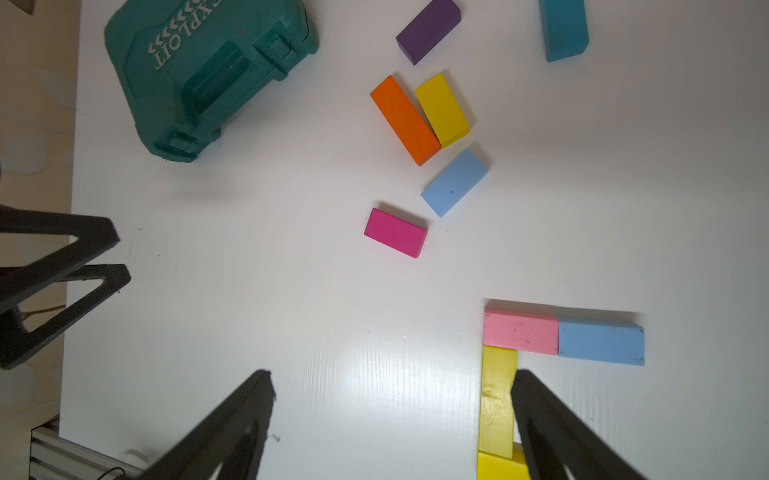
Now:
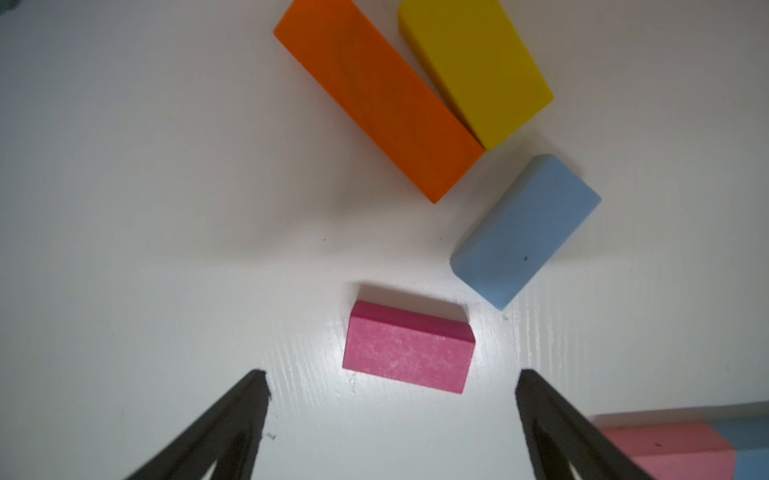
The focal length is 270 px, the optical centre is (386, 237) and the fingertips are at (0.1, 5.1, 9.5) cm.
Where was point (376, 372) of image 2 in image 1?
[377, 239]
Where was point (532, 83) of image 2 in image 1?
[461, 121]
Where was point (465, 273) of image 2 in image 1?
[425, 196]
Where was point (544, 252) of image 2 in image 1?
[462, 190]
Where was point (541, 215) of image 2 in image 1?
[461, 174]
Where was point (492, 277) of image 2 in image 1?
[436, 199]
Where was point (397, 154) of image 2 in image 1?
[405, 142]
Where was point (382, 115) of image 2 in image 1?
[402, 127]
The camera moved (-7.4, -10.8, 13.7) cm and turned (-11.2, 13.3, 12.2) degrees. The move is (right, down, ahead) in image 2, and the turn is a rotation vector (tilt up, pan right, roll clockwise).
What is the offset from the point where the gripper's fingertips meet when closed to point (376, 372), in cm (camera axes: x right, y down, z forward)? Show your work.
Same point in image 1: (377, 239)
Lens distortion: small
With the camera's turn undone = (377, 239) rotated by (11.2, -13.3, -12.2) degrees = (307, 194)
Parallax in y = 194 − 372 = -178 px
Pixels from centre = 194 − 237 = -43 px
Depth = (focal length × move down − pixels from centre × move ahead) ÷ parallax = (270 × (-10.8) − (-43) × 13.7) ÷ (-178) = (-2916 − (-589.1)) ÷ (-178) = -2326.9 ÷ (-178) = 13.1 cm
Right of the camera ≈ -0.5 cm
Down from the camera ≈ 6.1 cm
Offset = (right, down, depth) − fingertips = (-0.5, 6.1, 13.1) − (0.1, 5.1, 9.5) = (-0.6, 1.0, 3.6) cm
Between the fingers? no
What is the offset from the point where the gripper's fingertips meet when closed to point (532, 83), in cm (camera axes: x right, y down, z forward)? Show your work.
Same point in image 1: (461, 121)
Lens distortion: small
With the camera's turn undone = (461, 121) rotated by (11.2, -13.3, -12.2) degrees = (367, 48)
Parallax in x = 367 − 532 = -165 px
Pixels from centre = 367 − 386 = -19 px
Depth = (focal length × move right − pixels from centre × move ahead) ÷ parallax = (270 × (-7.4) − (-19) × 13.7) ÷ (-165) = (-1998 − (-260.3)) ÷ (-165) = -1737.7 ÷ (-165) = 10.5 cm
Right of the camera ≈ 5.7 cm
Down from the camera ≈ -5.6 cm
Offset = (right, down, depth) − fingertips = (5.7, -5.6, 10.5) − (0.1, 5.1, 9.5) = (5.6, -10.7, 1.0) cm
Between the fingers? no
